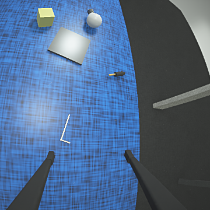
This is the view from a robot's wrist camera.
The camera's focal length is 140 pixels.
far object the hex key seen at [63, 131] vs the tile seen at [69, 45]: The tile.
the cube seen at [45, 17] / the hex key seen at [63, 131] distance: 0.233 meters.
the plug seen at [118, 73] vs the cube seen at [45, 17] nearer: The cube.
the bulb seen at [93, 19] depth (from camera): 0.290 meters.
